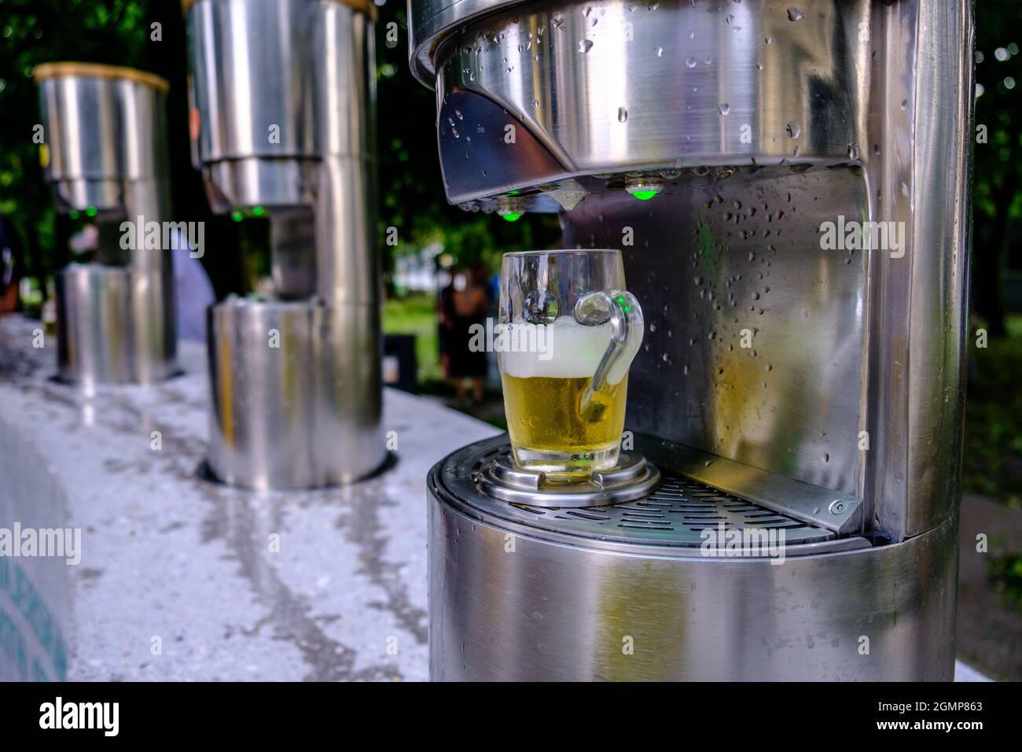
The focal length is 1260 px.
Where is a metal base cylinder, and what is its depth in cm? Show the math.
Pixel: (674, 592)
Endpoints: (432, 572), (951, 613)
Size in the image = √((951 − 432)² + (613 − 572)²) = 521 px
Actual size ≈ 28.1 cm
Distance = focal length × actual size / size in the image = 1260 × 28.1 / 521 = 68.0 cm
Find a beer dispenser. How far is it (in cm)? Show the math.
Pixel: (112, 194)
Endpoints: (99, 65), (123, 381)
Size in the image = √((123 − 99)² + (381 − 65)²) = 317 px
Actual size ≈ 65.9 cm
Distance = focal length × actual size / size in the image = 1260 × 65.9 / 317 = 261.9 cm
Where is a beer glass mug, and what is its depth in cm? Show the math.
Pixel: (566, 358)
Endpoints: (566, 252), (566, 477)
Size in the image = 477 − 252 = 225 px
Actual size ≈ 13.3 cm
Distance = focal length × actual size / size in the image = 1260 × 13.3 / 225 = 74.5 cm
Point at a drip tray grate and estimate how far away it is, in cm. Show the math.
Pixel: (633, 517)
Endpoints: (446, 483), (835, 535)
Size in the image = √((835 − 446)² + (535 − 483)²) = 392 px
Actual size ≈ 22.4 cm
Distance = focal length × actual size / size in the image = 1260 × 22.4 / 392 = 72.0 cm
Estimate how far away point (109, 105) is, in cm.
252.5
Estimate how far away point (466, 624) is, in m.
0.740
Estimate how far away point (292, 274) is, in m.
1.797
